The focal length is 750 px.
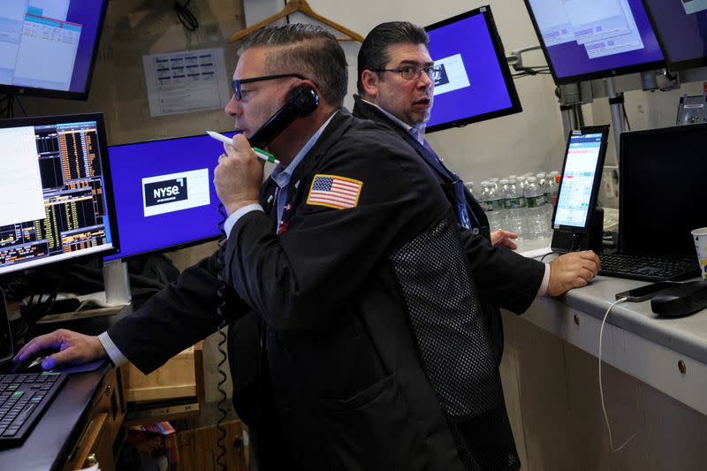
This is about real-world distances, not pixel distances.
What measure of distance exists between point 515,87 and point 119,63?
1.60 meters

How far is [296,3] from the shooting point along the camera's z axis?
3.04 meters

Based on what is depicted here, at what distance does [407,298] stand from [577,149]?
103 centimetres

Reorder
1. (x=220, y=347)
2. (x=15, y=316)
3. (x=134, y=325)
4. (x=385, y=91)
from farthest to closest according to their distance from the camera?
(x=220, y=347) → (x=385, y=91) → (x=15, y=316) → (x=134, y=325)

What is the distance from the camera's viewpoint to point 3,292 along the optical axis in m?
1.76

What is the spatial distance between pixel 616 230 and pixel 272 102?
1.28m

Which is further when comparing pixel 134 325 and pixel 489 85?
pixel 489 85

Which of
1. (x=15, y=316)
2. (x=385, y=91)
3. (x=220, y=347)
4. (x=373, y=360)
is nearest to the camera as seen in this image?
(x=373, y=360)

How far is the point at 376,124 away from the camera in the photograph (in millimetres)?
1437

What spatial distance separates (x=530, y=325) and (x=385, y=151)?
156 cm

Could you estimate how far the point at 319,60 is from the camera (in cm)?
148

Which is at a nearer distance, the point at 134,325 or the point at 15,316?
the point at 134,325

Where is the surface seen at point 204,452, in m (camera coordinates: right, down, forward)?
(-0.59, 0.86, 2.98)

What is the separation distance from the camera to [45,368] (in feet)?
5.08

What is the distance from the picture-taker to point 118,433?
205 cm

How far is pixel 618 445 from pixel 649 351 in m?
1.14

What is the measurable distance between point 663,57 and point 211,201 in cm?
152

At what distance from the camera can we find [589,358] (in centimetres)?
254

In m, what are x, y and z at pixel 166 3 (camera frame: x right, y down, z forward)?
(-0.76, -0.94, 3.04)

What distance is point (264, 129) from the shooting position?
55.8 inches

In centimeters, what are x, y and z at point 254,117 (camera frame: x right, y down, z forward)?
(-19, -23, 146)

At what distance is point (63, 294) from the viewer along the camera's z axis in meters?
2.50
